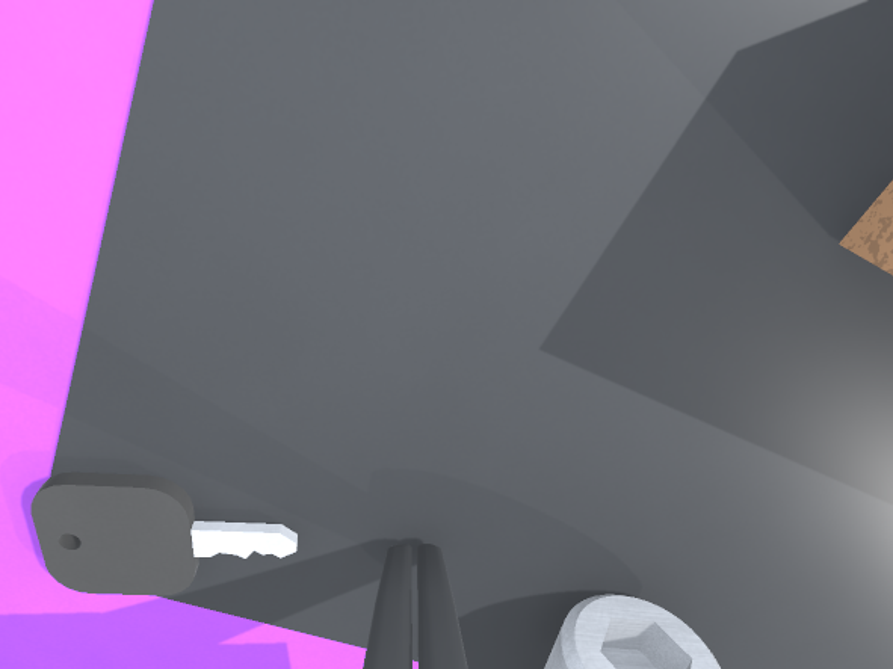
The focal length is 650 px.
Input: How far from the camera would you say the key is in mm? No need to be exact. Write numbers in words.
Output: One hundred eighteen millimetres
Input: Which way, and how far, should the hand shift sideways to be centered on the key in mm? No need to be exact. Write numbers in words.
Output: Left fifty millimetres
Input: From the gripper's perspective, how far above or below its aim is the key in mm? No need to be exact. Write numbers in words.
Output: Up eight millimetres
